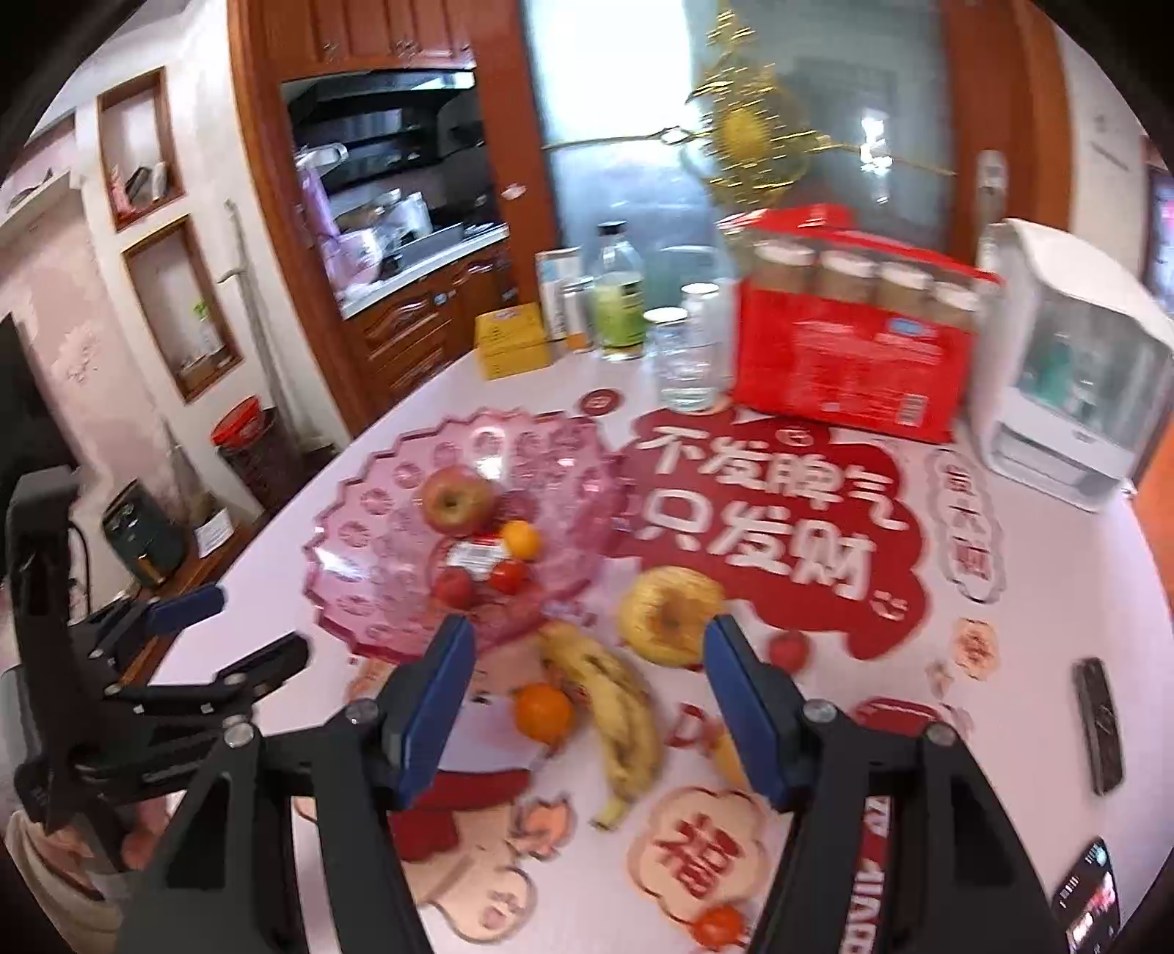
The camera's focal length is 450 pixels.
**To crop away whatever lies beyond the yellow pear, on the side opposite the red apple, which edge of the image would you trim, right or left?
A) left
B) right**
B

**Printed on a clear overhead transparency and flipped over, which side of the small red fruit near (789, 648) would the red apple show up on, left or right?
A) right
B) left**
A

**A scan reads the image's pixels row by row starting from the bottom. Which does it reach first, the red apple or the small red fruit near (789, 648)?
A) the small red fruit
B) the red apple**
A

